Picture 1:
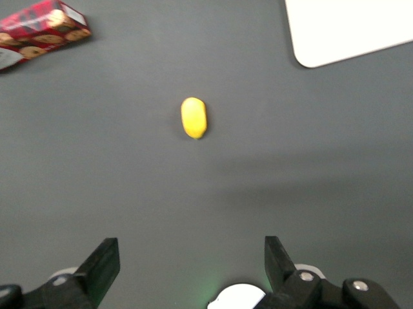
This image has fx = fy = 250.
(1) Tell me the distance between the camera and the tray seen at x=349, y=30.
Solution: Roughly 47.1 cm from the viewpoint.
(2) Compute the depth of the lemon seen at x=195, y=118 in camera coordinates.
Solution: About 49.1 cm.
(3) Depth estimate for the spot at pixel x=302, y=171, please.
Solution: It's roughly 55.3 cm from the lens.
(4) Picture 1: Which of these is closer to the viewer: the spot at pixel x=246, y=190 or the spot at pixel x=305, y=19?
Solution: The spot at pixel x=305, y=19 is closest.
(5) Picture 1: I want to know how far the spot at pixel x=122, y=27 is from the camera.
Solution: Roughly 48.9 cm from the viewpoint.
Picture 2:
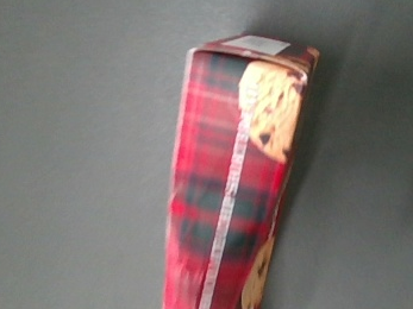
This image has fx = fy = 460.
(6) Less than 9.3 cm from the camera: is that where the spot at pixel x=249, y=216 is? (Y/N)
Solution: N
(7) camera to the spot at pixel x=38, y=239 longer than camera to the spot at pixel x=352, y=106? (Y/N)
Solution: Y
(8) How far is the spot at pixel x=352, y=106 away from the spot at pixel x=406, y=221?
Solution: roughly 7.2 cm
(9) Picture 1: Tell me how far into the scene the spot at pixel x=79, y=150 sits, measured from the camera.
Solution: That's 55.8 cm.
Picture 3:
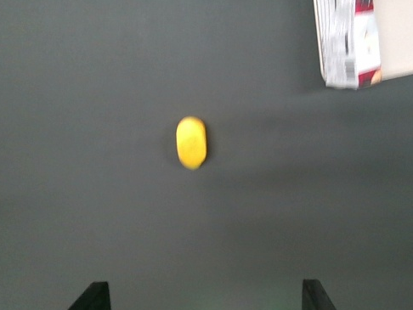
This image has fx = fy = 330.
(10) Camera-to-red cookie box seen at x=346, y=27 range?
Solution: The red cookie box seen at x=346, y=27 sits about 48.1 cm away.
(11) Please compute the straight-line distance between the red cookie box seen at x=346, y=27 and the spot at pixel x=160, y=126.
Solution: The distance is about 32.0 cm.
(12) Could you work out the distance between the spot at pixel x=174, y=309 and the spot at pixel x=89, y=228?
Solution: I'd say 24.3 cm.
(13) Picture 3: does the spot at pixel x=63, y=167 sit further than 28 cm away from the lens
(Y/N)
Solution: Y
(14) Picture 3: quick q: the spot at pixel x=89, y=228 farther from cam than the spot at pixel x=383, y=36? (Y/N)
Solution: Y
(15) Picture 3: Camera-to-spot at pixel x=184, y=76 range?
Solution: That's 53.3 cm.
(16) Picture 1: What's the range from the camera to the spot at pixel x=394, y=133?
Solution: 52.3 cm, roughly.
